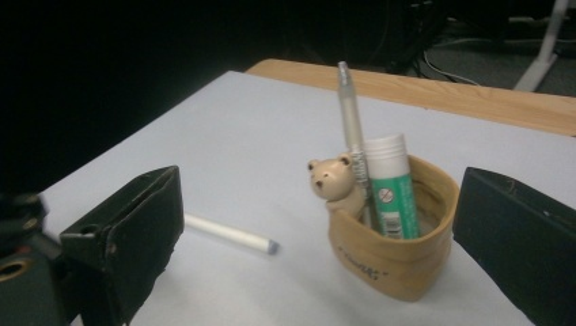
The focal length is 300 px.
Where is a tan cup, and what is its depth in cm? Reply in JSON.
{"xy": [398, 265], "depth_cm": 17.0}
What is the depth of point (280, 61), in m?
0.612
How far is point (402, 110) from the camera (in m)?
0.360
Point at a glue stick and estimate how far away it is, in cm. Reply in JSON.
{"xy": [385, 150], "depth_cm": 18.1}
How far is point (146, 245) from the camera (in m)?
0.069
